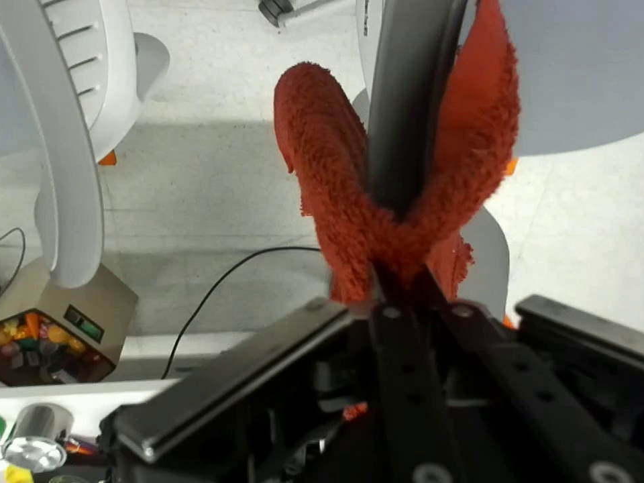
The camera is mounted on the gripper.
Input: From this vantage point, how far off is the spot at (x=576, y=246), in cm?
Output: 154.1 cm
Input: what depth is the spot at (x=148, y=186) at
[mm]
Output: 1286 mm
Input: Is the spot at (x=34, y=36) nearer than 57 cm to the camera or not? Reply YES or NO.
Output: YES
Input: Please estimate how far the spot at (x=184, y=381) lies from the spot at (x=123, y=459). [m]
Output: 0.020 m
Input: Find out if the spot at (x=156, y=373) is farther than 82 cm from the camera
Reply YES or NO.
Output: YES
